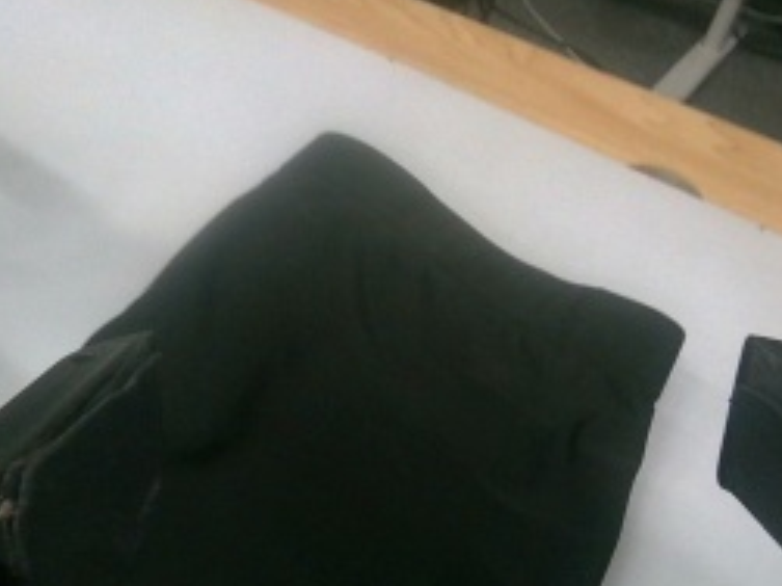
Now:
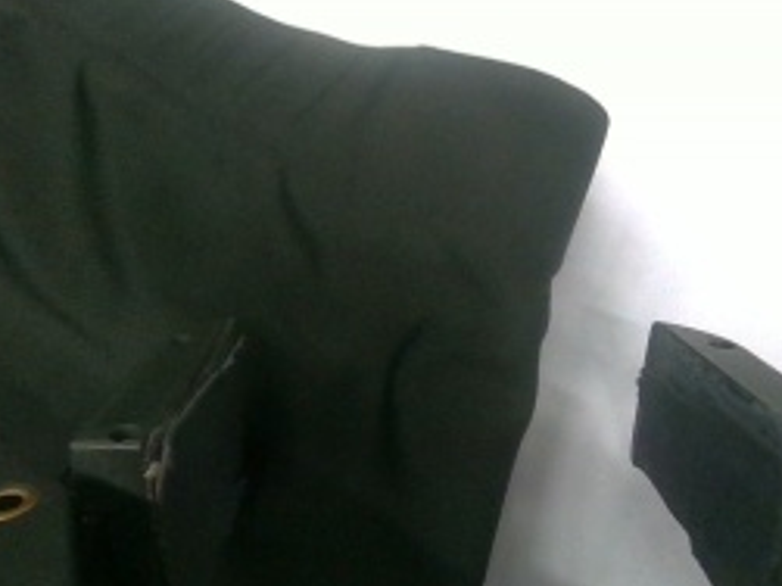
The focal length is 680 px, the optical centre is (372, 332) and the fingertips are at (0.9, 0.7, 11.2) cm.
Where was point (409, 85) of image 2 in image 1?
[592, 303]
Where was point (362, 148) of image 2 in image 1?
[567, 327]
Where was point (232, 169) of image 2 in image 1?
[498, 326]
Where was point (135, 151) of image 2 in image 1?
[451, 311]
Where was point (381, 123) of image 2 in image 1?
[577, 317]
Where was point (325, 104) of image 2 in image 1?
[548, 304]
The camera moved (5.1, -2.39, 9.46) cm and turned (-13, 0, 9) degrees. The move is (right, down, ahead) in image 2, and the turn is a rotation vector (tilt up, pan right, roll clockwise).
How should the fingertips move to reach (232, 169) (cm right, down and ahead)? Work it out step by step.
Same point in image 1: (498, 326)
Lens distortion: small
Without the rotation = (498, 326) rotated by (13, 0, -9) degrees = (487, 149)
Disparity in x = 487 - 232 = 255 px
Pixels from centre = 487 - 372 = 115 px
Depth = (focal length * move right - pixels from centre * move ahead) / disparity = (680 * 5.1 - 115 * 9.46) / 255 = (3468 - 1087.9) / 255 = 2380.1 / 255 = 9.3 cm
Right of the camera = (x - centre x) * depth / focal length = (232 - 372) * 9.3 / 680 = -1.9 cm
Down from the camera = (y - centre y) * depth / focal length = (169 - 332) * 9.3 / 680 = -2.2 cm
Offset = (right, down, depth) - fingertips = (-1.9, -2.2, 9.3) - (0.9, 0.7, 11.2) = (-2.8, -2.9, -1.9) cm
Would the fingertips close on that exact spot? no
